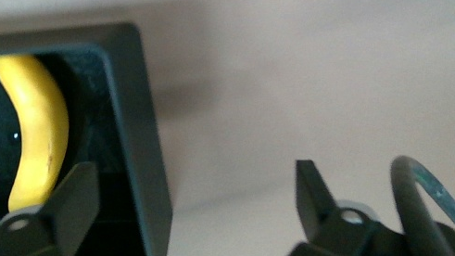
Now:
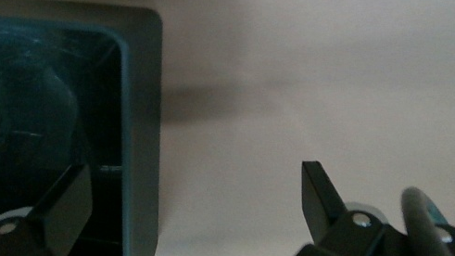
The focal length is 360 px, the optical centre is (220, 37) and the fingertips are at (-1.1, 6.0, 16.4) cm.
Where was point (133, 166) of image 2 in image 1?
[135, 158]
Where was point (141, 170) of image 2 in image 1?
[143, 159]
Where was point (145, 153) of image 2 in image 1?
[145, 144]
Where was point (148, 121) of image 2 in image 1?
[143, 119]
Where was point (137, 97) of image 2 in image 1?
[127, 101]
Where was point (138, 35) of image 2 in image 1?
[118, 45]
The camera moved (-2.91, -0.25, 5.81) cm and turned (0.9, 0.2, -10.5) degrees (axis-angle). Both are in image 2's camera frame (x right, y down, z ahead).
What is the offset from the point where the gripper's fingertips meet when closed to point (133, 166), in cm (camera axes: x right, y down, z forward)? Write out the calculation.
In image 1: (135, 158)
Lens distortion: small
Corrected for the turn = (135, 158) rotated by (-0.9, -0.2, 10.5) degrees = (112, 147)
Disparity in x = 112 − 133 = -21 px
Pixels from centre = 112 − 220 = -108 px
Depth = (focal length × move right − pixels from centre × move ahead) / disparity = (360 × (-2.91) − (-108) × 5.81) / (-21) = (-1047.6 − (-627.48)) / (-21) = -420.12 / (-21) = 20.0 cm
Right of the camera = (x − centre x) × depth / focal length = (133 − 220) × 20.0 / 360 = -4.8 cm
Down from the camera = (y − centre y) × depth / focal length = (166 − 37) × 20.0 / 360 = 7.2 cm
From the fingertips = (right, down, depth) − fingertips = (-4.8, 7.2, 20.0) − (-1.1, 6.0, 16.4) = (-3.7, 1.2, 3.6) cm
Is that point where the fingertips would close? no
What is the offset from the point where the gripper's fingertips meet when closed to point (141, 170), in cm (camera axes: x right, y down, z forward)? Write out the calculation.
In image 1: (143, 159)
Lens distortion: small
Corrected for the turn = (143, 159) rotated by (-0.9, -0.2, 10.5) degrees = (120, 149)
Disparity in x = 120 − 141 = -21 px
Pixels from centre = 120 − 220 = -100 px
Depth = (focal length × move right − pixels from centre × move ahead) / disparity = (360 × (-2.91) − (-100) × 5.81) / (-21) = (-1047.6 − (-581)) / (-21) = -466.6 / (-21) = 22.2 cm
Right of the camera = (x − centre x) × depth / focal length = (141 − 220) × 22.2 / 360 = -4.9 cm
Down from the camera = (y − centre y) × depth / focal length = (170 − 37) × 22.2 / 360 = 8.2 cm
From the fingertips = (right, down, depth) − fingertips = (-4.9, 8.2, 22.2) − (-1.1, 6.0, 16.4) = (-3.8, 2.2, 5.8) cm
Is that point where the fingertips would close? no
